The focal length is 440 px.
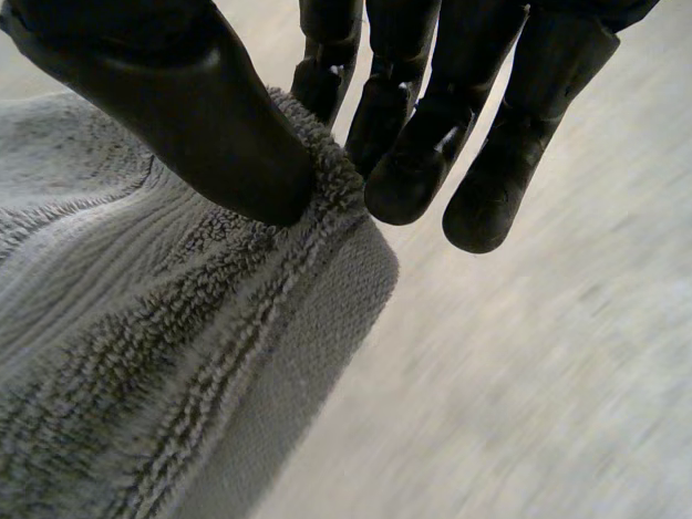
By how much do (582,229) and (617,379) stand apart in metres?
0.199

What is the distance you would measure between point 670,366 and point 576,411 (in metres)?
0.140

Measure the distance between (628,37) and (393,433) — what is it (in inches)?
30.00

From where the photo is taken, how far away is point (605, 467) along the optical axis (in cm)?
49.0

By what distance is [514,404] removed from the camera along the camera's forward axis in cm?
50.6

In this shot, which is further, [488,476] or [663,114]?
[663,114]

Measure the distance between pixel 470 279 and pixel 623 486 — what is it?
281mm

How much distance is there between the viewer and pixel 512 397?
1.667 feet

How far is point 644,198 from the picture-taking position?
0.623 meters

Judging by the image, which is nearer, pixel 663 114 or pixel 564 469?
pixel 564 469

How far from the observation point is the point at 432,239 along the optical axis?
573 millimetres

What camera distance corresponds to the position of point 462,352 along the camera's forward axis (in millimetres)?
522

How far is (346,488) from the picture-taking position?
460 mm

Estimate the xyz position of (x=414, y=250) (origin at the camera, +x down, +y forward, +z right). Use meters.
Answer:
(-0.012, 0.565, 0.088)

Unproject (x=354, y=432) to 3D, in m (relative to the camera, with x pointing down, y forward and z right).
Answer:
(0.190, 0.480, 0.010)

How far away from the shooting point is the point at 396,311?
1.754 feet
